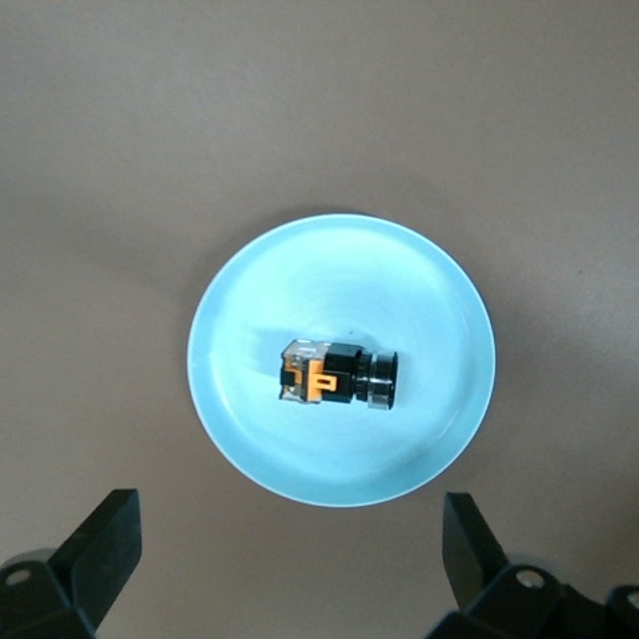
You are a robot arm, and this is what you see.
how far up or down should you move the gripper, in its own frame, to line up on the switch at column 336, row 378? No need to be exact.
The up/down offset of the switch at column 336, row 378 from the tool axis, in the end effector's frame, is 21 mm up.
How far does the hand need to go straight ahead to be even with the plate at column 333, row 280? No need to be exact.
About 158 mm.
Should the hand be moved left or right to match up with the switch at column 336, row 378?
Right for the switch at column 336, row 378.
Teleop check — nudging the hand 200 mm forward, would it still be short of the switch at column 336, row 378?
No
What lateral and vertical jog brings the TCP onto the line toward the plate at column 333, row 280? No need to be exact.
Just 16 mm to the right and 76 mm up.
